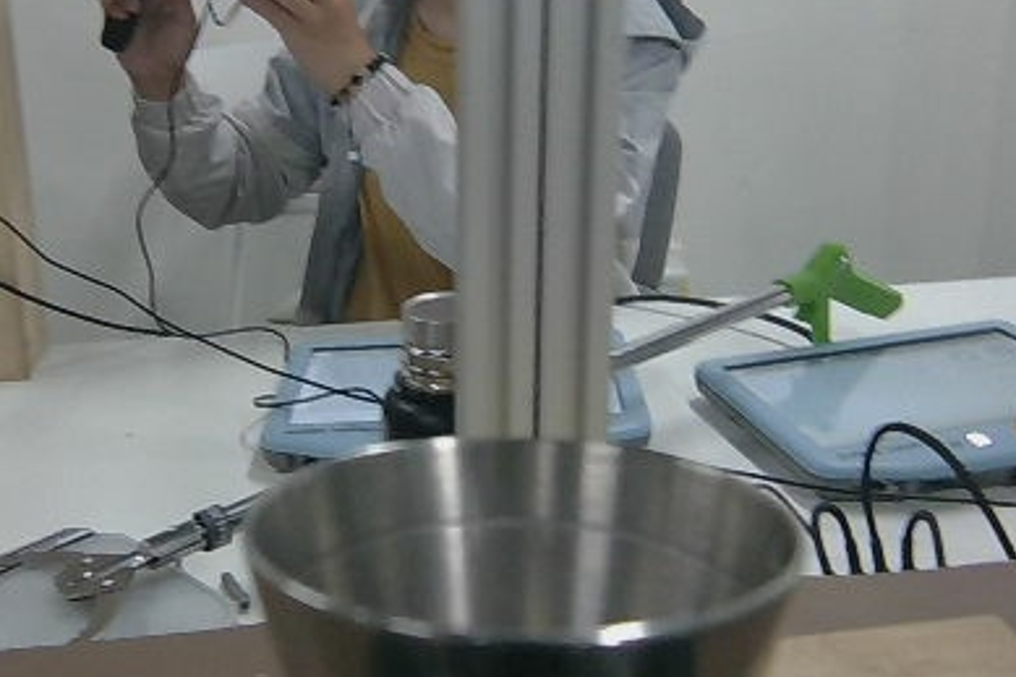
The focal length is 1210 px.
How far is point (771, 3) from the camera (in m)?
2.49
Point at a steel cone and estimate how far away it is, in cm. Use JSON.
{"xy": [518, 667], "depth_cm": 17.0}
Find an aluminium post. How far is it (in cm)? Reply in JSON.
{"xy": [539, 22], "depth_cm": 45.8}
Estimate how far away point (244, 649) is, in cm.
53.6
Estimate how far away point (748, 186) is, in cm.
259.6
